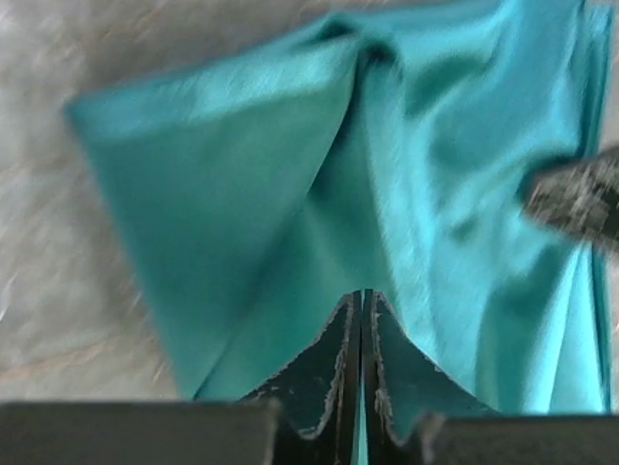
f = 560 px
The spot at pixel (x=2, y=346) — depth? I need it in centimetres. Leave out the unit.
14.6
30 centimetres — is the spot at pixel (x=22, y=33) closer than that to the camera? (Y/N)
Y
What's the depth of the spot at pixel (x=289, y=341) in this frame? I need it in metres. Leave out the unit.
0.168
